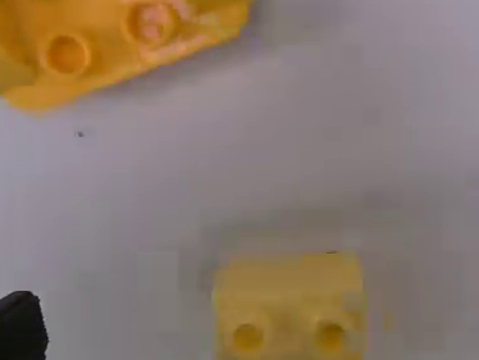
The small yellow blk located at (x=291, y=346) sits 0.9 centimetres from the gripper's fingertips.
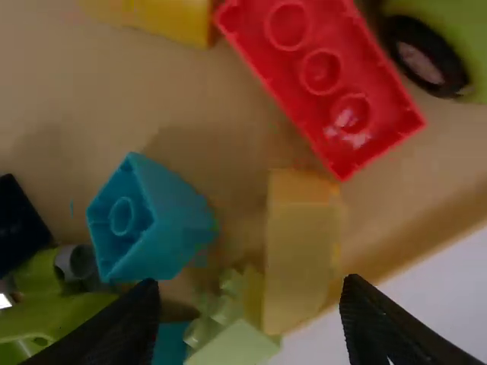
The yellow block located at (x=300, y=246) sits 2.3 centimetres from the gripper's fingertips.
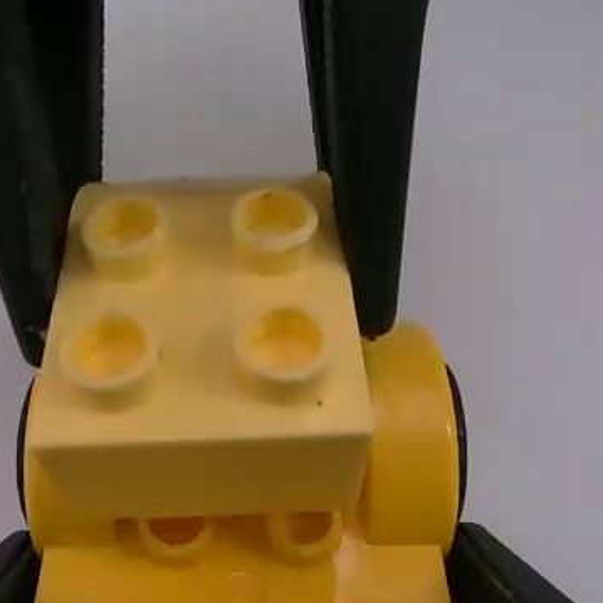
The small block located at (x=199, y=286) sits 4.7 centimetres from the gripper's fingertips.
